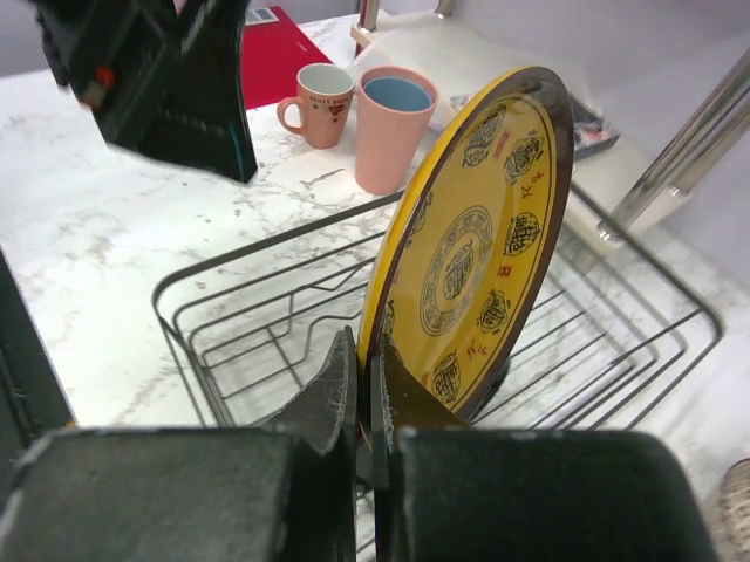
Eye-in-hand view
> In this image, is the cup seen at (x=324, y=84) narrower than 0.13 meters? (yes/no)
yes
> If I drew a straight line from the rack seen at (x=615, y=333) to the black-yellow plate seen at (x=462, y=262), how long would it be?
approx. 0.401 meters
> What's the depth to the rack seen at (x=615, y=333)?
approx. 0.505 meters
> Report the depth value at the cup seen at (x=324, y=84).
approx. 0.554 meters
